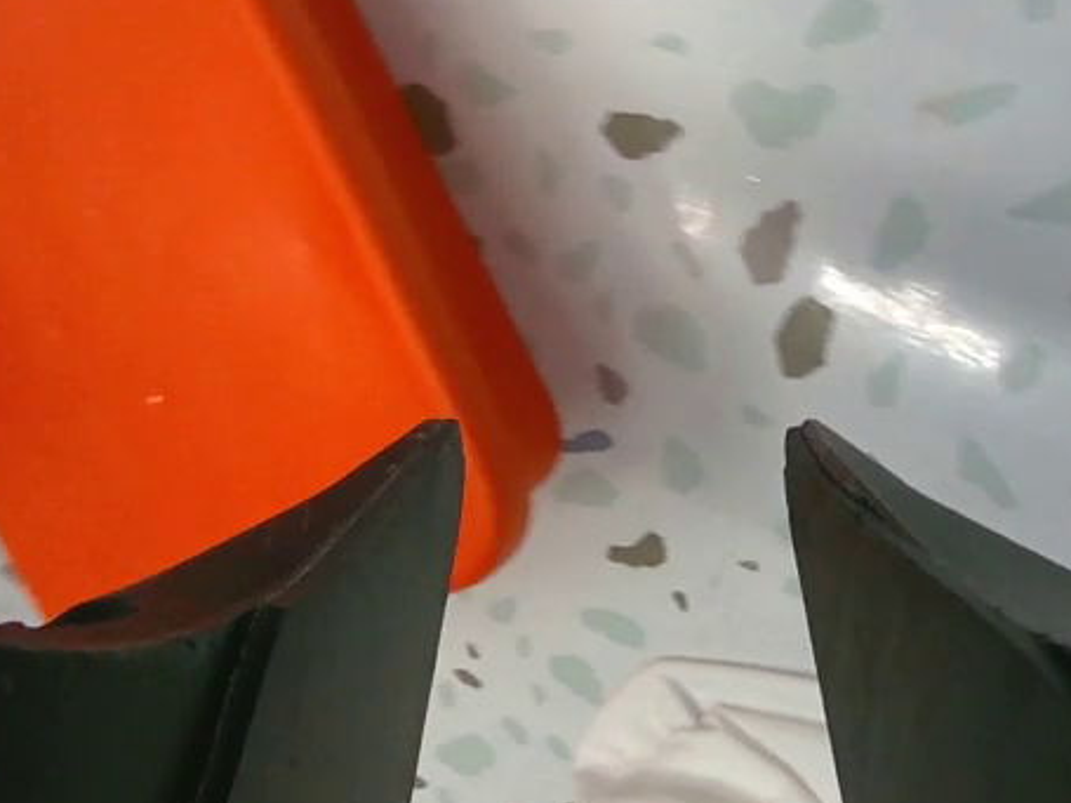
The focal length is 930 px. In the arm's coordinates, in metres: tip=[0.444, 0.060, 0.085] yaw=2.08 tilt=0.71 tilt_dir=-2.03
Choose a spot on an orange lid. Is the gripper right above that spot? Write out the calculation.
Orange lid: pixel (173, 274)
Where the gripper would land: (766, 311)
Error right in the picture ≈ -0.116 m
Error up in the picture ≈ 0.012 m
Picture right, in the arm's axes = (cos(yaw), sin(yaw)) = (cos(2.08), sin(2.08)) = (-0.487, 0.873)
Picture up, in the arm's axes = (-sin(yaw), cos(yaw)) = (-0.873, -0.487)
Move = error right × picture right + error up × picture up = -0.116 × (-0.487, 0.873) + 0.012 × (-0.873, -0.487) = (0.046, -0.107) m
Target = tip + move = (0.444, 0.060) + (0.046, -0.107) = (0.490, -0.047) m
Length of the move = √(0.046² + (-0.107)²) = 0.116 m
Lined up (within 0.02 m)? 0.116 ≥ 0.02, so no
